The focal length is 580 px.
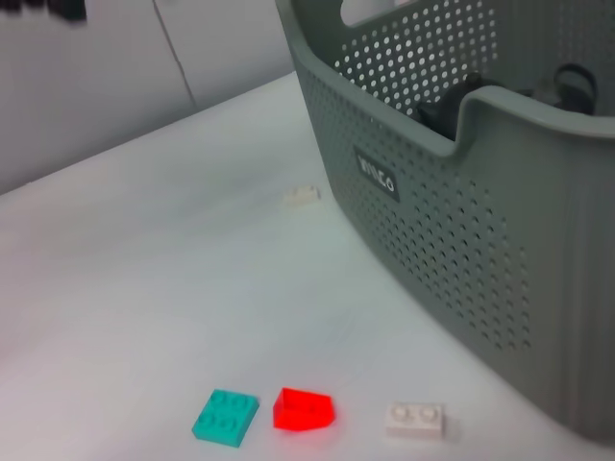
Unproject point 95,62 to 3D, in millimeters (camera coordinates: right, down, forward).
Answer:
(-266, -208, 718)

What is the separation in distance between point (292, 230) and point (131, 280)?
15.0 cm

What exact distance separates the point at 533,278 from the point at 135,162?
21.50 inches

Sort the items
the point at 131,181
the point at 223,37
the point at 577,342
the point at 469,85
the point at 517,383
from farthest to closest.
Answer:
the point at 223,37, the point at 131,181, the point at 469,85, the point at 517,383, the point at 577,342

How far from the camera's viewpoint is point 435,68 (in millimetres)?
535

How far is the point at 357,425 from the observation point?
1.142ft

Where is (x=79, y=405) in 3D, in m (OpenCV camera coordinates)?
(-0.167, 0.124, 0.420)

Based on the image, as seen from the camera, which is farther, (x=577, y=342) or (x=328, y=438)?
(x=328, y=438)

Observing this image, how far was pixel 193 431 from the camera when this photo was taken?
36.6 cm

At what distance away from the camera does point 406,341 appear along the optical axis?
15.22 inches

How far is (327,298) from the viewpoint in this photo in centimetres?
43.6

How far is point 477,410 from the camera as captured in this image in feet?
1.10

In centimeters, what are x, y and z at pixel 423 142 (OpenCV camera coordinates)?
(5.1, -4.2, 27.3)

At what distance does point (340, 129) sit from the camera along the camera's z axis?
1.279 ft

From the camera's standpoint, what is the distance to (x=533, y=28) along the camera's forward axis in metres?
0.53

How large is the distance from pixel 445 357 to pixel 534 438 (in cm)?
7.2

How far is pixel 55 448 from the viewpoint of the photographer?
0.40 metres

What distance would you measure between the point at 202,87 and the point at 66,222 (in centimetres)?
26.8

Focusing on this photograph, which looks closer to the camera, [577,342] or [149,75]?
[577,342]

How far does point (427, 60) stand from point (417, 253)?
242 mm

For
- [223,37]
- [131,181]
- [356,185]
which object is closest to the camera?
[356,185]

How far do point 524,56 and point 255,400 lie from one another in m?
0.39
